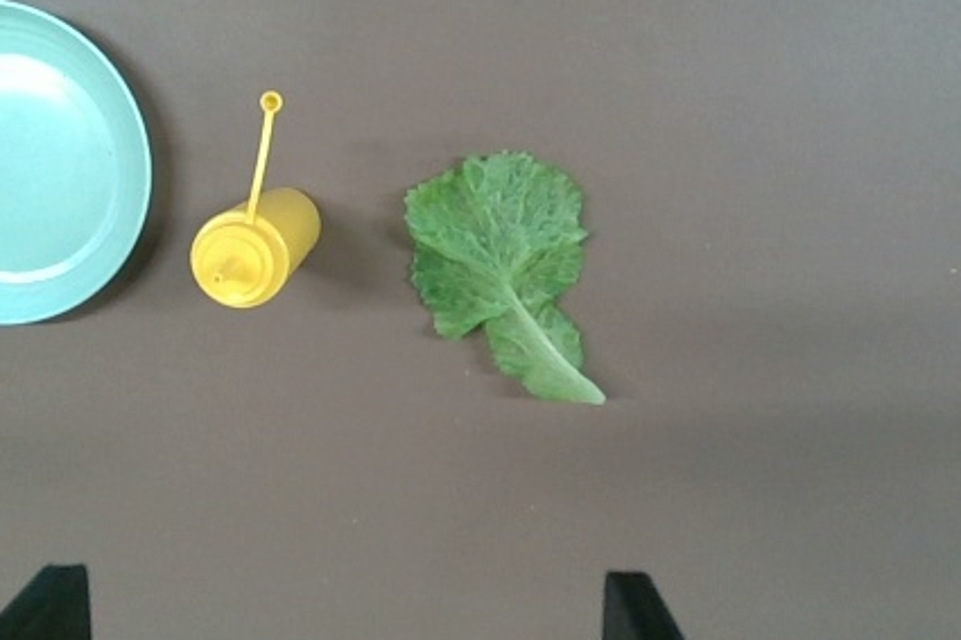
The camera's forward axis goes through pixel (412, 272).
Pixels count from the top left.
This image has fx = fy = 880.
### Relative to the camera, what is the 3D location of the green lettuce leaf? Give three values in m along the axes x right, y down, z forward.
0.053, -0.010, 0.542

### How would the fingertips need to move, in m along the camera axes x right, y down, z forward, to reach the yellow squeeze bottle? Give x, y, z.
-0.064, -0.072, 0.247

